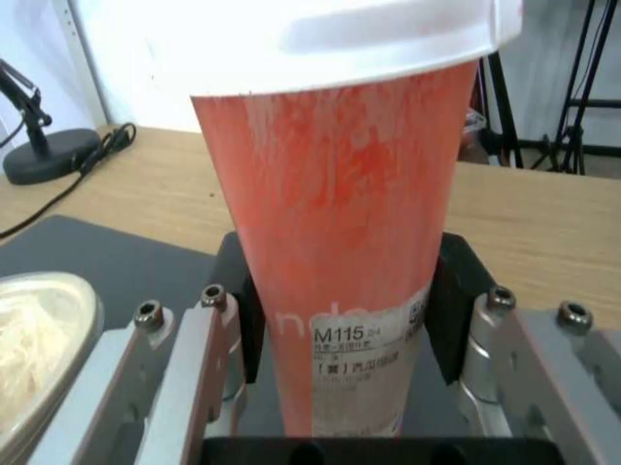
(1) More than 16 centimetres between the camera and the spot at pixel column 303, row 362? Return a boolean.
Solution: False
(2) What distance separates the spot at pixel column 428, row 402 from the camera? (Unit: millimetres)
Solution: 204 millimetres.
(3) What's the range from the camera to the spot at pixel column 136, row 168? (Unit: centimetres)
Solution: 52.4 centimetres.
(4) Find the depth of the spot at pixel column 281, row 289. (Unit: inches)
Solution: 3.2 inches.
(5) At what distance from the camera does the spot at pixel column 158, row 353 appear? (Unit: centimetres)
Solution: 8.1 centimetres.
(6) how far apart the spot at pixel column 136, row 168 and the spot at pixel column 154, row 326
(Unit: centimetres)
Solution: 51.9 centimetres.
